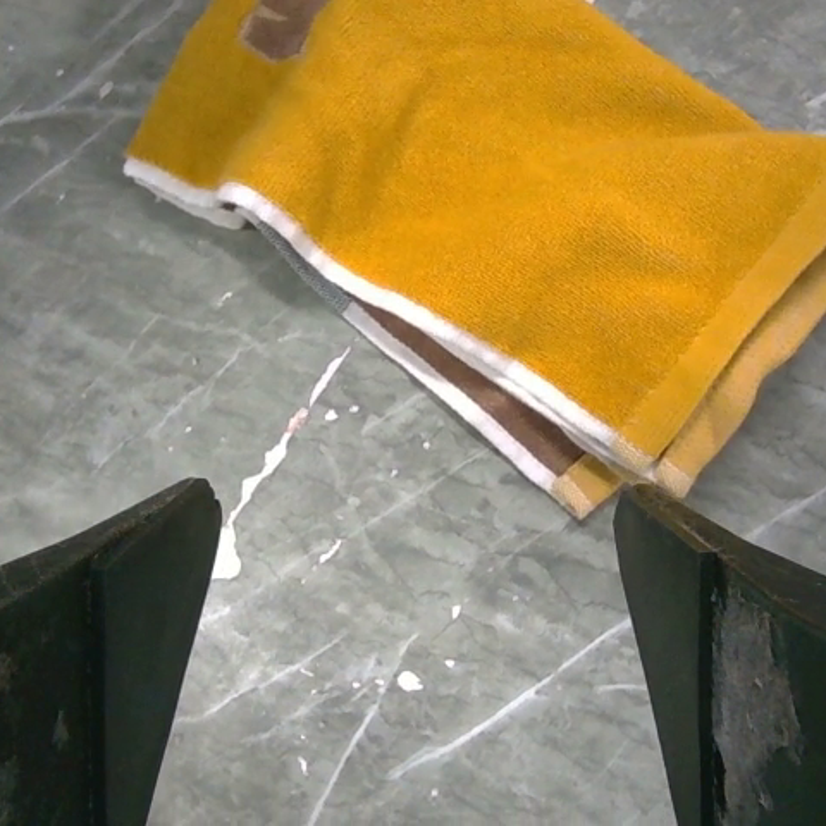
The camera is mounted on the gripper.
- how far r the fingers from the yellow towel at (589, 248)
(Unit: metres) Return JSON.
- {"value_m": 0.124}
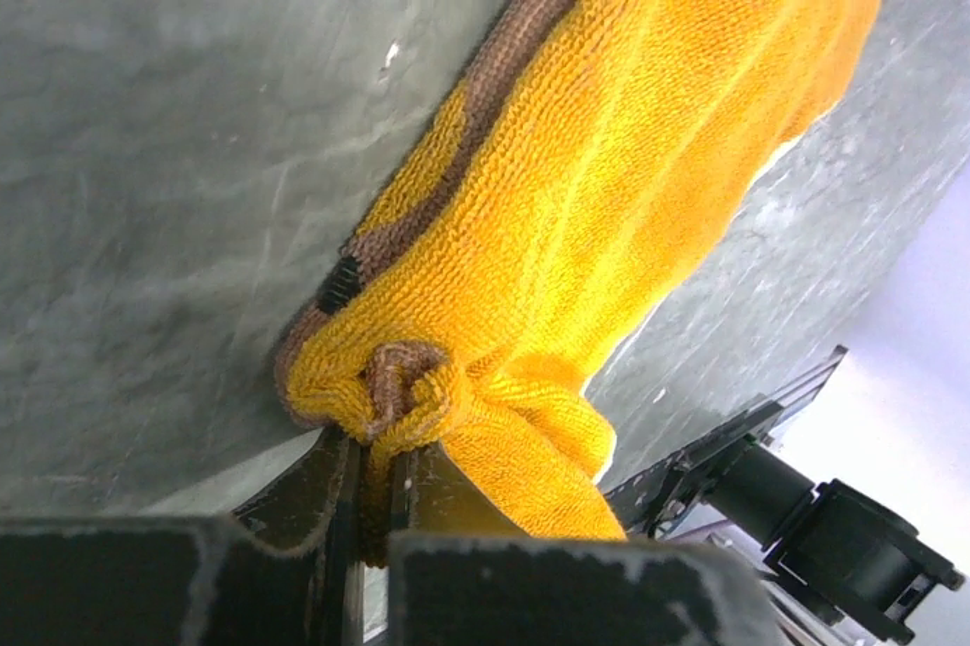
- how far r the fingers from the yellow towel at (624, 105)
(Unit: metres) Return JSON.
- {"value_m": 0.087}
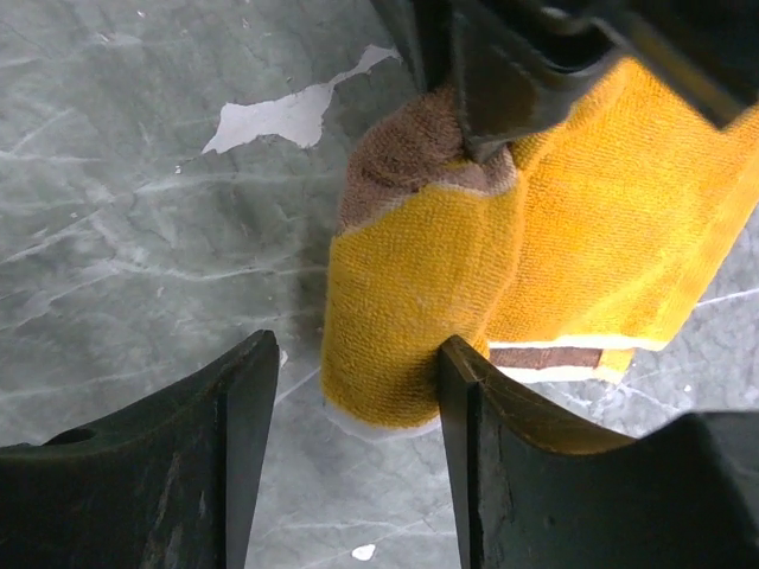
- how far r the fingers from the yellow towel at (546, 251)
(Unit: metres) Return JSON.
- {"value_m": 0.072}
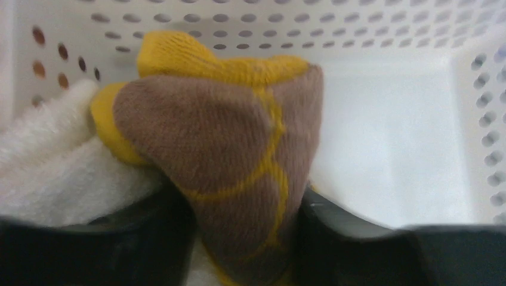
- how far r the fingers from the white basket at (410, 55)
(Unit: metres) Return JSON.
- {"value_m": 0.151}
